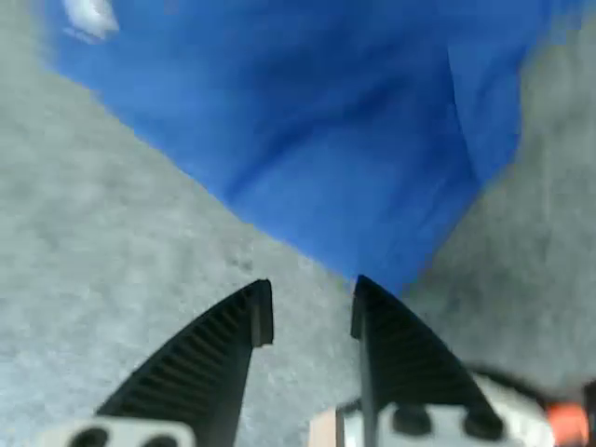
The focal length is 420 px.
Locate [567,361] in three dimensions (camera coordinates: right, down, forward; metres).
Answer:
(0.134, 0.068, 0.207)

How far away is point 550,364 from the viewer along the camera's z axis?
0.683 feet

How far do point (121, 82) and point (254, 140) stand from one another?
60 mm

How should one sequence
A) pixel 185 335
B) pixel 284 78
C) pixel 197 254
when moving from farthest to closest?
1. pixel 197 254
2. pixel 284 78
3. pixel 185 335

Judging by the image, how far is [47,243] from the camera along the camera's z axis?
198mm

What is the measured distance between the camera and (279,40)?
167mm

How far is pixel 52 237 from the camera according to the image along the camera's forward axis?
19.7 cm

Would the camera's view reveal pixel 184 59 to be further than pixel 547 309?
No

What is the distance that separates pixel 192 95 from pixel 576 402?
0.24m

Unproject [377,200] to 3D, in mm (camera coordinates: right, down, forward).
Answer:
(35, -11, 184)

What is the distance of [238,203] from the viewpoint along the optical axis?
188mm

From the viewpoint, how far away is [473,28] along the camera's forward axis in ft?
0.53

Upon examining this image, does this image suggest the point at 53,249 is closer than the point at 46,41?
No

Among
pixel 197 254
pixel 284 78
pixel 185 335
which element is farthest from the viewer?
pixel 197 254

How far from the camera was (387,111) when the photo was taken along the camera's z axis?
17.3cm

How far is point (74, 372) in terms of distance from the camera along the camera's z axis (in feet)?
0.72

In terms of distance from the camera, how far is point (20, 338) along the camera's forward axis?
8.46 inches

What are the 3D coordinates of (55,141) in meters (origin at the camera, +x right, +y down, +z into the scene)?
(-0.105, -0.036, 0.184)

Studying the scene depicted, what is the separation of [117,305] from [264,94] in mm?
124

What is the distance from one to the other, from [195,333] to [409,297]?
12.4cm

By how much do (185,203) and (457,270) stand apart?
0.420 feet

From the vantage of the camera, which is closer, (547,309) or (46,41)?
(46,41)

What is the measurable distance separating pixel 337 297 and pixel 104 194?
11.6 cm
